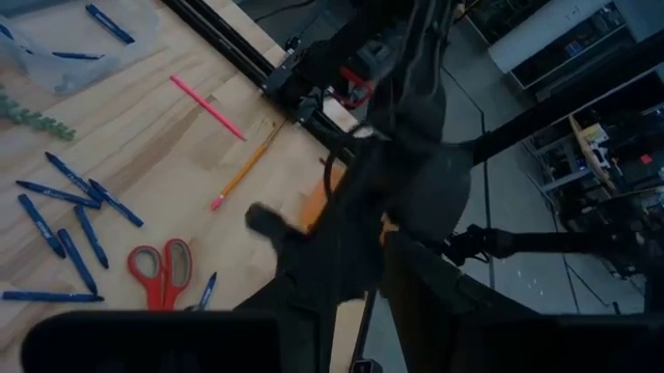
**Question:** Before grasping, in my camera's picture, do I need to go up or down to point straight at the red-handled scissors at pixel (164, 280)?
**Answer:** down

**Question:** how far ahead along the gripper direction is the red-handled scissors at pixel (164, 280)
**Answer:** approximately 11.0in

**Question:** How far must the end effector move forward until its tips are level with the pen at pixel (79, 210)?
**Answer:** approximately 11.1in

**Question:** Estimate how far the pen at pixel (79, 210) sits to the left or right of the gripper tips.
**Answer:** left: 12.9in

**Question:** The red-handled scissors at pixel (164, 280): left or right of the hand?
**Answer:** left

